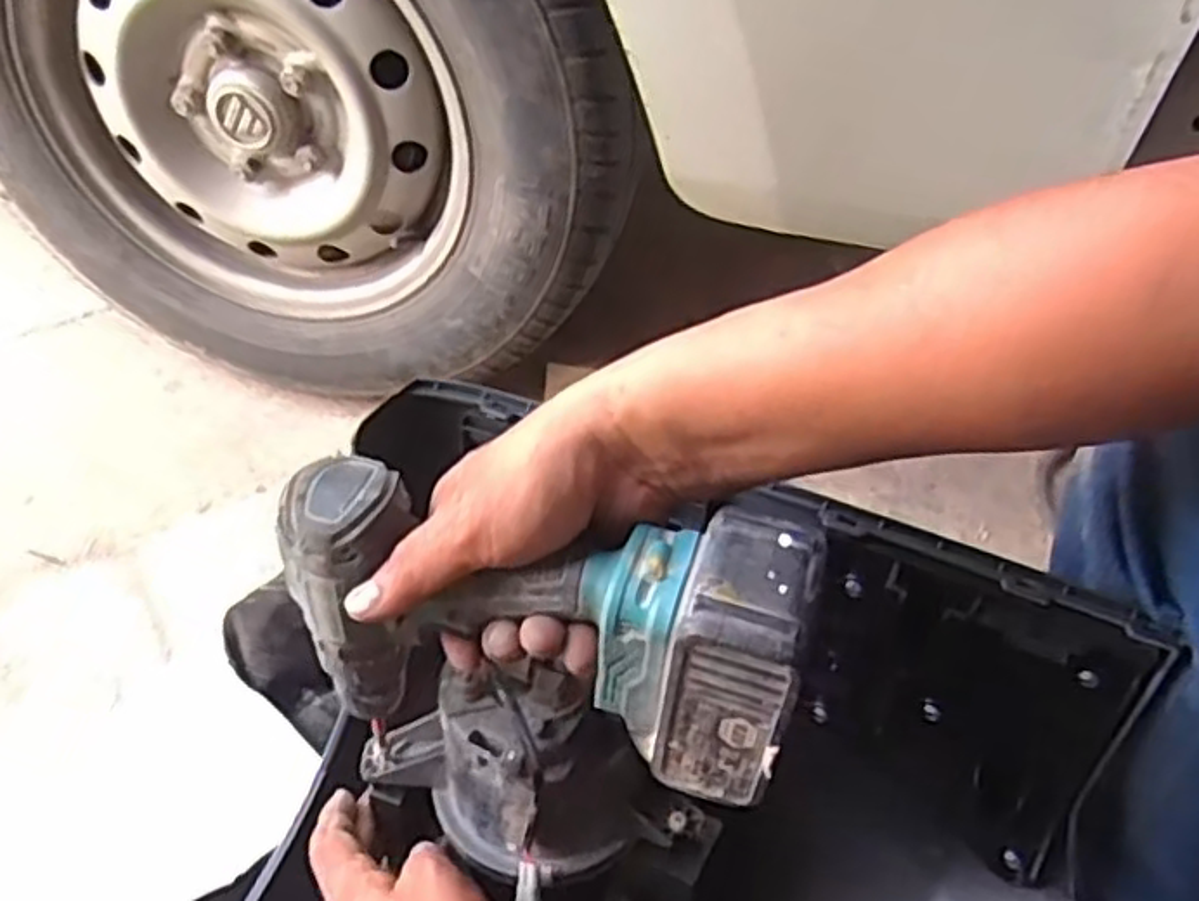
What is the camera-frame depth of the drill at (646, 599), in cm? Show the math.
Edges: (280, 549), (798, 671)
Physical size across the view ≈ 23.9 cm
Apparent size = √((798 - 280)² + (671 - 549)²) = 532 px
Focal length ≈ 990 px
Distance = focal length × physical size / apparent size = 990 × 23.9 / 532 = 44.5 cm
